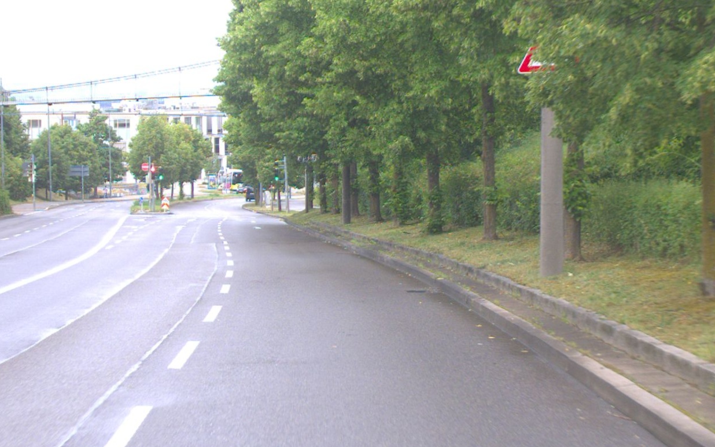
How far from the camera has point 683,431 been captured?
11645 mm

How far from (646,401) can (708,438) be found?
191cm

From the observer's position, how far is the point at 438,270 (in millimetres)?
34384

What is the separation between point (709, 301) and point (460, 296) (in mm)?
10445

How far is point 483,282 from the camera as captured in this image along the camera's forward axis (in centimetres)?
2938

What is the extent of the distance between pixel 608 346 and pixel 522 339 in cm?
263

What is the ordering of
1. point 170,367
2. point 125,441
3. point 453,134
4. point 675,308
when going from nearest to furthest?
point 125,441
point 170,367
point 675,308
point 453,134

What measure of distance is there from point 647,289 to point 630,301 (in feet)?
4.67

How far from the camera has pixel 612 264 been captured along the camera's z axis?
87.3 feet

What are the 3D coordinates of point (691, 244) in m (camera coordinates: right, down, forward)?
(3.97, 0.25, 23.68)

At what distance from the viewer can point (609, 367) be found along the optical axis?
15.7 metres

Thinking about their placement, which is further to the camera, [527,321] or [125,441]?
[527,321]

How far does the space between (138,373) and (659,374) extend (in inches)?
168

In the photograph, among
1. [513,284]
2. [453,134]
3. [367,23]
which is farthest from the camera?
[453,134]

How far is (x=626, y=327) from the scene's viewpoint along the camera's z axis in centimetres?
1760

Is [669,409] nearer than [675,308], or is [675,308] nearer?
[669,409]

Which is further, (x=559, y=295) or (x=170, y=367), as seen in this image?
(x=559, y=295)

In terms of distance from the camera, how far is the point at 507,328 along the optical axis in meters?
22.1

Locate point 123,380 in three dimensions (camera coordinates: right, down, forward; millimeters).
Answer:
(-1866, 1242, 15789)

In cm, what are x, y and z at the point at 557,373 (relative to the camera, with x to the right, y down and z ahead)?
(168, 126, 1672)

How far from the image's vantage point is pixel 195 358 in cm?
1762

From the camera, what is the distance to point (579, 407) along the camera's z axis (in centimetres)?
1421

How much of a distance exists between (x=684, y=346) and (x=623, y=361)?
0.97 meters
